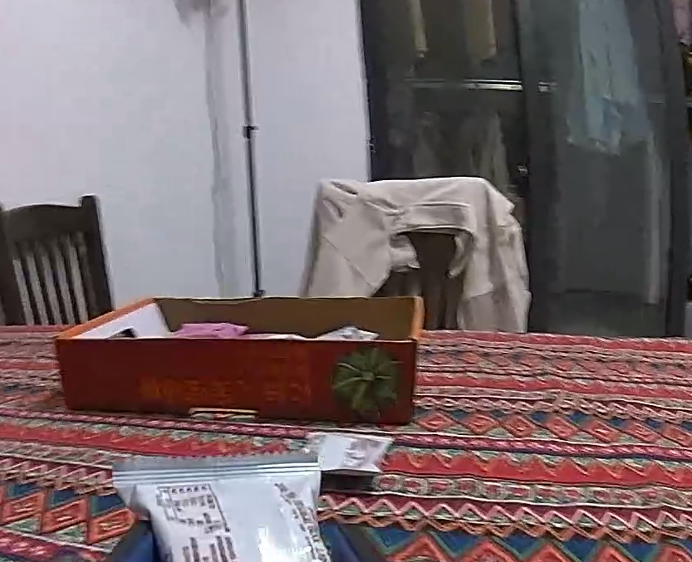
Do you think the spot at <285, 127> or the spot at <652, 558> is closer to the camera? spot at <652, 558>
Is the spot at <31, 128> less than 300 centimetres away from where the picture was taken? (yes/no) Yes.
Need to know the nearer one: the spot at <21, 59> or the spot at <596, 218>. spot at <21, 59>
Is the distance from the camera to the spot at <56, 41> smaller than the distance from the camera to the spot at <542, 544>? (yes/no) No.
